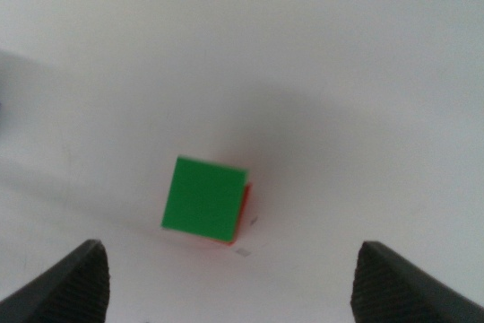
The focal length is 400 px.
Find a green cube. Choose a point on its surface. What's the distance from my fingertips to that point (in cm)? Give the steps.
Where the fingertips would meet: pixel (228, 273), depth ≈ 11.9 cm
Green cube: pixel (203, 197), depth ≈ 25.7 cm
Ahead = object depth - fingertip depth = 25.7 - 11.9 = 13.8 cm
Right of the fingertips ≈ -0.8 cm
Down from the fingertips ≈ -1.0 cm
Distance = √(ahead² + right² + down²) = √(13.8² + (-0.8)² + (-1.0)²) = 13.9 cm
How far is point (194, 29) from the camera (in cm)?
38.8
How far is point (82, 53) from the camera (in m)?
0.396
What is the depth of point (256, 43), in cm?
38.1
